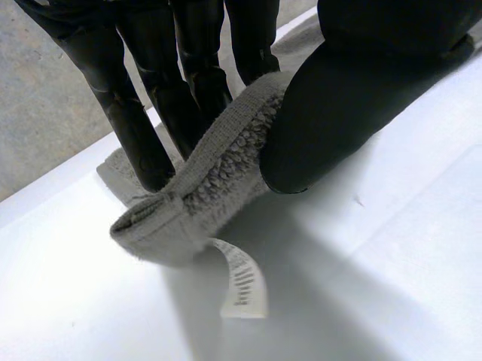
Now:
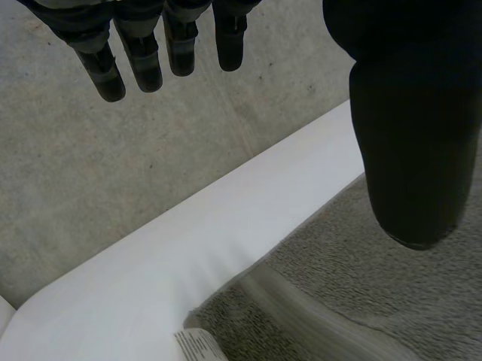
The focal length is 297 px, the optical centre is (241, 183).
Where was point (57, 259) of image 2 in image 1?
[3, 177]
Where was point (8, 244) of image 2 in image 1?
out of view
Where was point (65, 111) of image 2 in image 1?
out of view
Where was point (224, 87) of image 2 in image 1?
out of view
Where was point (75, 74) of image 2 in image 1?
out of view
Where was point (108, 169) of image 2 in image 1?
[49, 73]
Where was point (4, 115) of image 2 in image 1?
out of view
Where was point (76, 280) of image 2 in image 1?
[26, 196]
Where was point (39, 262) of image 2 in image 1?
out of view
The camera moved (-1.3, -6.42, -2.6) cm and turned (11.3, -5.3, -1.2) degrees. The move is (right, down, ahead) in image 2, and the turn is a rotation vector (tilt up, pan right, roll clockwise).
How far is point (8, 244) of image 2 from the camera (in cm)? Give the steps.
Match in image 1: out of view, so can't triangulate
Depth by eye ≈ 54.7 cm
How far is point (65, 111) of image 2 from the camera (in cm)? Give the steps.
Match in image 1: out of view, so can't triangulate
Depth by eye ≈ 54.3 cm
